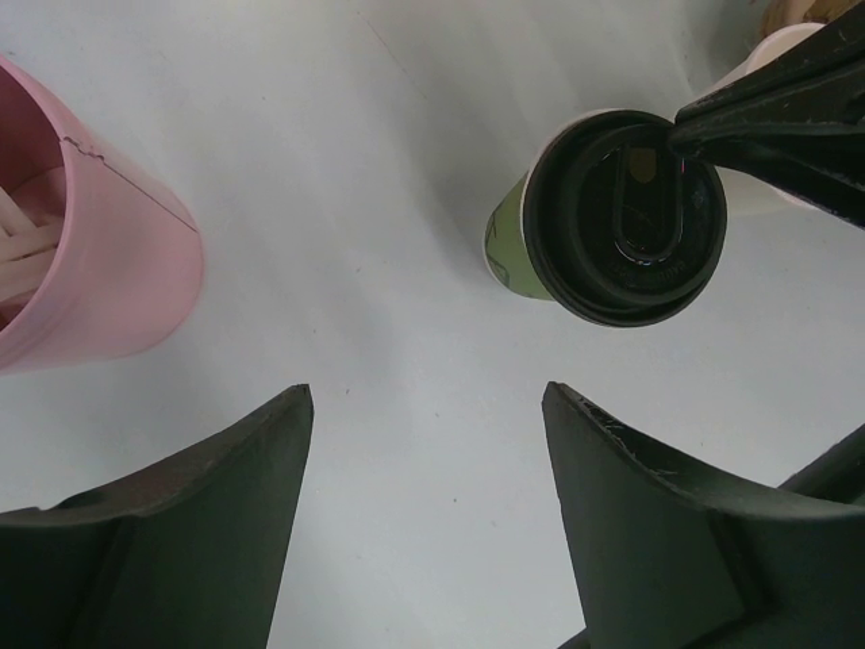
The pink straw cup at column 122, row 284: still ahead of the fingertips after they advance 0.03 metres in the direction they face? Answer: yes
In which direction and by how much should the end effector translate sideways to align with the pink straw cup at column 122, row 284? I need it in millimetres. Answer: 113 millimetres to the left
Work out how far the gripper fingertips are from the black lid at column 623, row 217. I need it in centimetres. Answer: 11.7 centimetres
